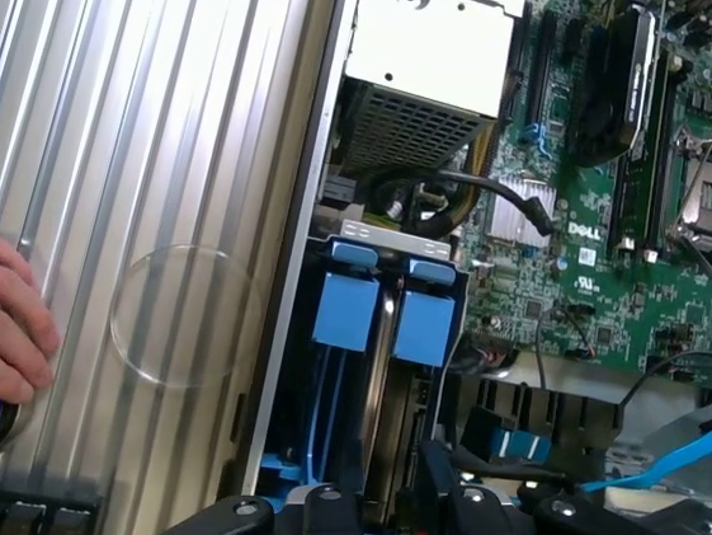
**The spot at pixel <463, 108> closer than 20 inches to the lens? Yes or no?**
Yes

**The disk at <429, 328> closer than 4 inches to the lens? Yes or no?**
No

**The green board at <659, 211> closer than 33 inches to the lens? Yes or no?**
Yes

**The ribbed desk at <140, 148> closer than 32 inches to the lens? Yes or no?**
Yes

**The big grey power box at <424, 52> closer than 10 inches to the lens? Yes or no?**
Yes

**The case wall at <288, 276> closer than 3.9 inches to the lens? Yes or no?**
No

